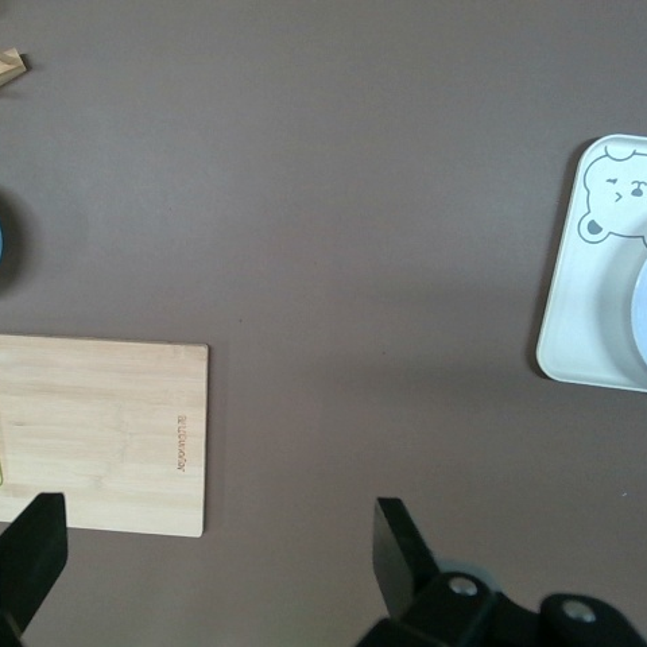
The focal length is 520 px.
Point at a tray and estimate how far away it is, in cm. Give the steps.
Location: (624, 201)
Edge pixels: (607, 385), (609, 136)
Apparent size = sqrt((609 - 607)^2 + (385 - 136)^2) = 249 px
Physical size: about 27.2 cm
Distance from the camera = focal length * physical size / apparent size = 520 * 27.2 / 249 = 56.8 cm
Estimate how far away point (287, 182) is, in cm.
57.1
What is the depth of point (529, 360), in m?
0.593
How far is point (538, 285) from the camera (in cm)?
57.8
